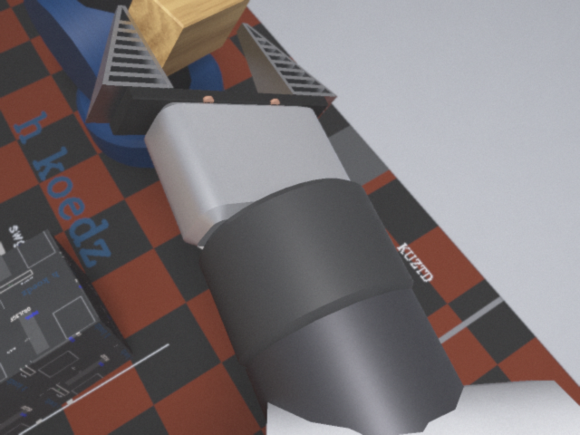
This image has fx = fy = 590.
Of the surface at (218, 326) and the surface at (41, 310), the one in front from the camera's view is the surface at (41, 310).
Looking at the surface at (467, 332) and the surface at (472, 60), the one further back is the surface at (472, 60).
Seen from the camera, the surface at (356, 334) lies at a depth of nineteen centimetres.
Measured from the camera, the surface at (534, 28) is one hundred thirty-six centimetres away.
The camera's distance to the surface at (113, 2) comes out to thirty-five centimetres.
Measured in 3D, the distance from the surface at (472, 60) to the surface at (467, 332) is one hundred six centimetres.
